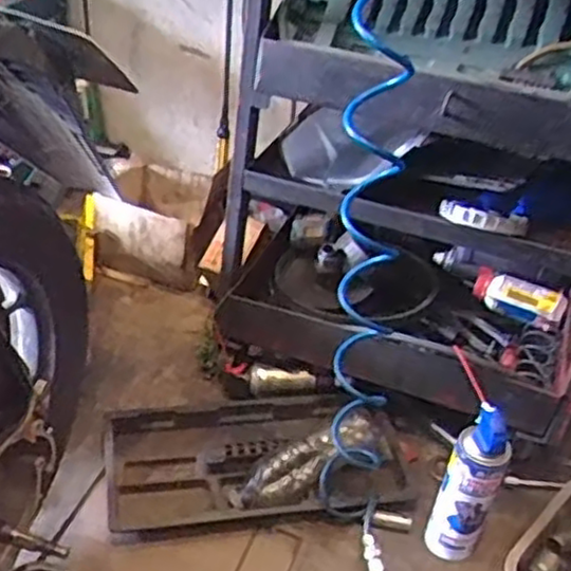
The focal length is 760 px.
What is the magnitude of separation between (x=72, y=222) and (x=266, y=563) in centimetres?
96.5

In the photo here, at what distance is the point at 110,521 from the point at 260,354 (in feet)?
1.251

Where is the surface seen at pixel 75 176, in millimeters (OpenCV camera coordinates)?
(-275, -143, 992)

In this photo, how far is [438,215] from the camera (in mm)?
1009

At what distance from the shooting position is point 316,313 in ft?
4.049

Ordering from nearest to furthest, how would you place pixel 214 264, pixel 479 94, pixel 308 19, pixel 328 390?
pixel 479 94
pixel 308 19
pixel 328 390
pixel 214 264

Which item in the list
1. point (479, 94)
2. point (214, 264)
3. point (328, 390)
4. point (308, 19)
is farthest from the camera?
point (214, 264)

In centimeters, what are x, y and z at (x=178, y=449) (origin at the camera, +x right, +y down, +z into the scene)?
(-16.6, 25.4, 115.6)

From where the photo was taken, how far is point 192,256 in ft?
4.930

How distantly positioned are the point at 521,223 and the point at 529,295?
280 mm

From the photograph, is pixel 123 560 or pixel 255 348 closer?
pixel 123 560

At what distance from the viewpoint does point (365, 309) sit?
4.364 feet

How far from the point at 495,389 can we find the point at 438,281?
372 millimetres

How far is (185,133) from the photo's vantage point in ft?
6.098

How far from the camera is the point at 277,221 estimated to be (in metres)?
1.730

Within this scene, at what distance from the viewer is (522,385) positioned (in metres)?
1.090

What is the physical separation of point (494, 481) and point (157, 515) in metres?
0.452

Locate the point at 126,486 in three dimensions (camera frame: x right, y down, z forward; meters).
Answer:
(-0.230, 0.292, 1.080)

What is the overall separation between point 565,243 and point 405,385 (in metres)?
0.310

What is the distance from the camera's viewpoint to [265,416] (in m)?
1.214

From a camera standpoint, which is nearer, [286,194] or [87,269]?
[286,194]

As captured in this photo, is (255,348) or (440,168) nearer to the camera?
(440,168)

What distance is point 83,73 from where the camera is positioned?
716 millimetres
